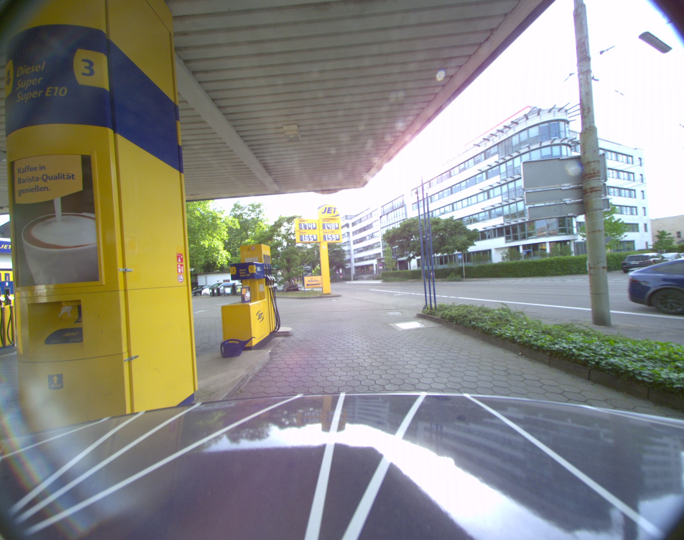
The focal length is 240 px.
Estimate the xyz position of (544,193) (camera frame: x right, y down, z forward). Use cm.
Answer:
(521, -205, 623)

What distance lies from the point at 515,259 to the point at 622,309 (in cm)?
2654

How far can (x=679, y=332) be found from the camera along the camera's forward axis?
231 inches

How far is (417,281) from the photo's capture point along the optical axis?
3527 cm

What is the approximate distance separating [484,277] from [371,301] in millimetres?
21435

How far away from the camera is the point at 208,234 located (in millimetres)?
39417

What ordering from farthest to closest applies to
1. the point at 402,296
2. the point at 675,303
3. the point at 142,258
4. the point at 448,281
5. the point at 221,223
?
the point at 221,223
the point at 448,281
the point at 402,296
the point at 675,303
the point at 142,258

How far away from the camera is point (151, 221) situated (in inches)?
92.5

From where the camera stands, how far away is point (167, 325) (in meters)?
2.45

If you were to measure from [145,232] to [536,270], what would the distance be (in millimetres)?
31509

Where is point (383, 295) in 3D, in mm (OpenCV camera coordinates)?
(3386, 1874, 20130)

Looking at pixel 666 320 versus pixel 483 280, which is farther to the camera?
pixel 483 280

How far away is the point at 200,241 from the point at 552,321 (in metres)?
37.6

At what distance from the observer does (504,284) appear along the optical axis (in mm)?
21199

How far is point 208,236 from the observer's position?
35.3 metres

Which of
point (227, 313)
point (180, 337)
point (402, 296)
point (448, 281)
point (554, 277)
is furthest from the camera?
point (448, 281)

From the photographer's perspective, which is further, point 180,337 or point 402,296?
point 402,296

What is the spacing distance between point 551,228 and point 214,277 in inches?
1850

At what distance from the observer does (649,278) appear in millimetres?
7257

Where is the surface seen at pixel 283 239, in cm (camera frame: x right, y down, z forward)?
(-650, -367, 2628)

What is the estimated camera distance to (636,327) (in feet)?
21.3

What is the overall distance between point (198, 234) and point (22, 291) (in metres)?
38.7
